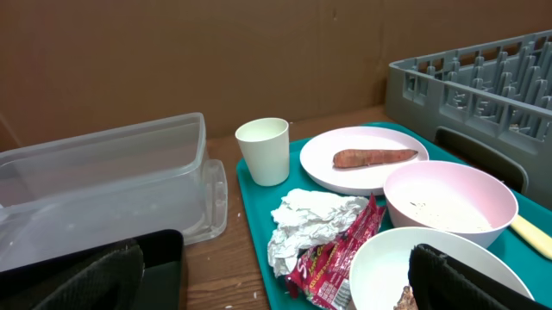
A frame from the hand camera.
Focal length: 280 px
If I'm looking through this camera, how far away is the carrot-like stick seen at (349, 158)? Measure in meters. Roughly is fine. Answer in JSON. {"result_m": 0.41}
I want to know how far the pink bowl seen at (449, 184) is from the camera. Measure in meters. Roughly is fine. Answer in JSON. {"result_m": 0.33}
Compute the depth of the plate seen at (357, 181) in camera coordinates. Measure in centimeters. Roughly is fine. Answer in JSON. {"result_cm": 39}
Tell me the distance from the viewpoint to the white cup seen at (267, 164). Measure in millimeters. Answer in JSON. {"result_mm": 387}
